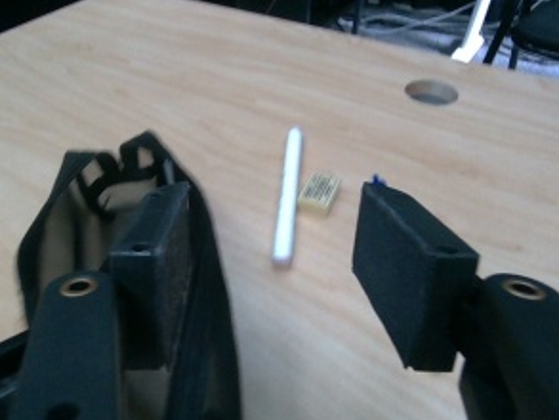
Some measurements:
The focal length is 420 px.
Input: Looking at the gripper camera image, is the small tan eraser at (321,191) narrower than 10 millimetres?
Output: no
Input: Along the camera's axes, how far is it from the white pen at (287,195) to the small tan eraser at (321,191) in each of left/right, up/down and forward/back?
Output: right 25 millimetres / up 3 millimetres / back 1 millimetre
